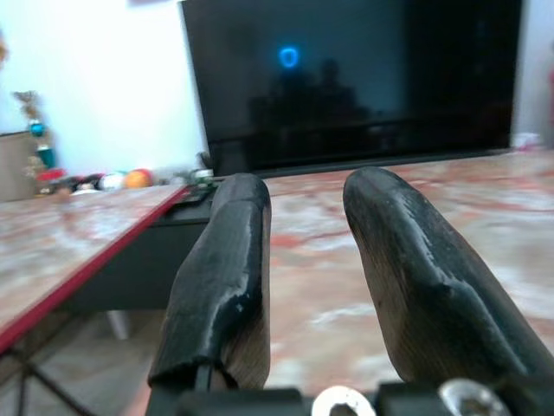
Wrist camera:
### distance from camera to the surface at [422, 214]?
Maybe 2.7 inches.

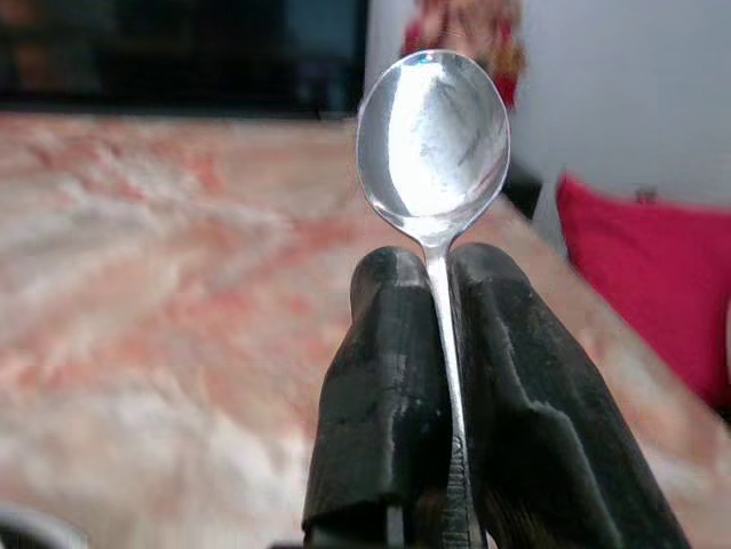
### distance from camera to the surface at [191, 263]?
Maybe 15.9 inches.

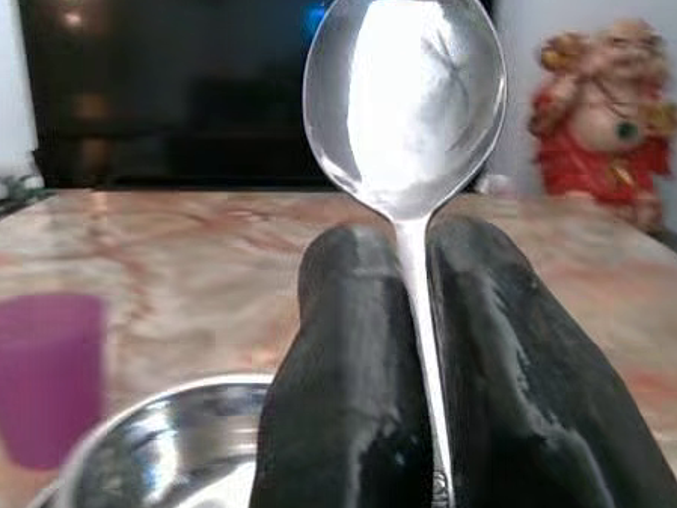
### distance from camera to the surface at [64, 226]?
Maybe 32.6 inches.

